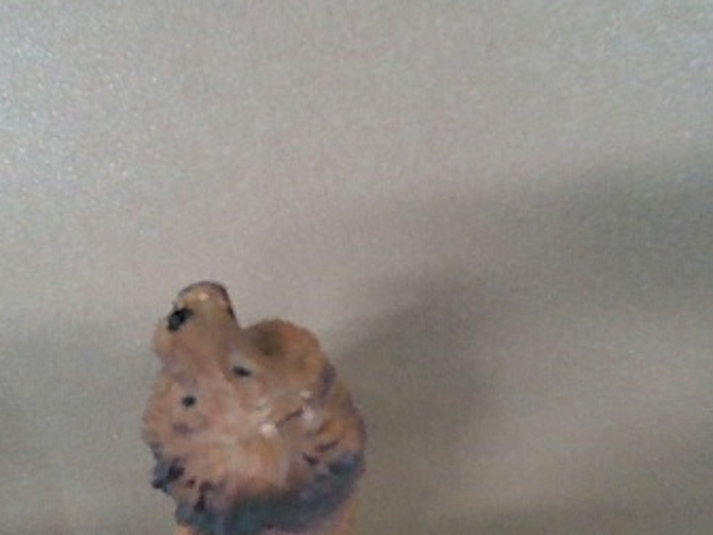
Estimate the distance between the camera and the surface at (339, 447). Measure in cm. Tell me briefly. That's 11.1 cm.
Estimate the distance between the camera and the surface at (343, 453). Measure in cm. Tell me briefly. That's 11.1 cm.
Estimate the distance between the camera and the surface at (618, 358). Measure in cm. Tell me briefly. That's 17.9 cm.
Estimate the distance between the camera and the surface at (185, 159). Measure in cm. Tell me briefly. That's 17.6 cm.
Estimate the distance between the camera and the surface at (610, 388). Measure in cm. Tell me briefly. That's 18.0 cm.
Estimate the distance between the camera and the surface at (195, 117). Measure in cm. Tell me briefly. That's 17.5 cm.
